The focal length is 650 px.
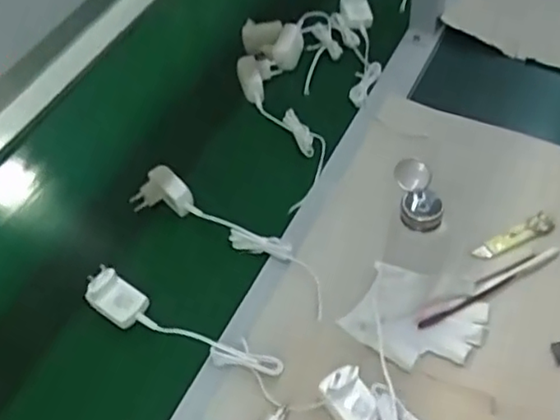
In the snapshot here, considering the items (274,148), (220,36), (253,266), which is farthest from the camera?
(220,36)

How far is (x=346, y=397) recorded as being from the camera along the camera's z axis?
1.955ft

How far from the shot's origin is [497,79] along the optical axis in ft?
3.09

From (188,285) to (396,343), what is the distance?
0.896 ft

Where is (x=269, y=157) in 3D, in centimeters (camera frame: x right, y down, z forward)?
(-1.5, -7.4, 91.6)

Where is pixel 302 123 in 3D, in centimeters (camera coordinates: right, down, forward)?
(2.8, -11.0, 82.4)

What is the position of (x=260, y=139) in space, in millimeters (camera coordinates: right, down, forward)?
(-28, -100, 916)

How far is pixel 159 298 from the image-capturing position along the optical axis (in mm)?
804

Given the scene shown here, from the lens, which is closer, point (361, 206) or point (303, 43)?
point (361, 206)

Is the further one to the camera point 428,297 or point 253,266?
point 253,266

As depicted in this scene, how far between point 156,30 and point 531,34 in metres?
0.66

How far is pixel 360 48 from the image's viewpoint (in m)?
0.96

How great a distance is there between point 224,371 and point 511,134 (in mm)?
466

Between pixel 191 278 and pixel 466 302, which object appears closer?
pixel 466 302

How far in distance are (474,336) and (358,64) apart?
44.1 centimetres

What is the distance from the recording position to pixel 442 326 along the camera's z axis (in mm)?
647

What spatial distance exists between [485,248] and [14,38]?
2.928 ft

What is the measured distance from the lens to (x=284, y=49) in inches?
36.22

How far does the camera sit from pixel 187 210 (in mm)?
772

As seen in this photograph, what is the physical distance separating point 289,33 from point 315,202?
0.28m

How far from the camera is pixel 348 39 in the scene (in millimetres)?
958

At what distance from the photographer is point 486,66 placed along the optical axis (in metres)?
0.94

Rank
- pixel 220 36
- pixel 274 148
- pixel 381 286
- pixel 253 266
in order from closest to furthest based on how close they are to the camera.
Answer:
pixel 381 286 → pixel 253 266 → pixel 274 148 → pixel 220 36
